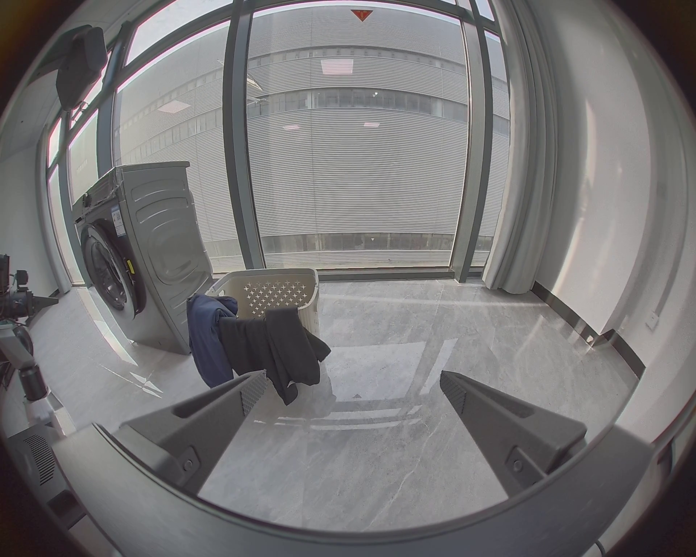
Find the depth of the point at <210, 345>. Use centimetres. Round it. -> Roughly 45 centimetres from the viewpoint.
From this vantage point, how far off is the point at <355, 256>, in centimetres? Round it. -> Roughly 135 centimetres.
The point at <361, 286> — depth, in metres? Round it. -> Roughly 1.27 metres.
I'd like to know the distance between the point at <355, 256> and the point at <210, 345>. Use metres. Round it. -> My estimate is 1.07 metres.
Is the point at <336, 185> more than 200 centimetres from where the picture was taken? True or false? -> false
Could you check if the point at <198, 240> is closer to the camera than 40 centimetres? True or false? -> false
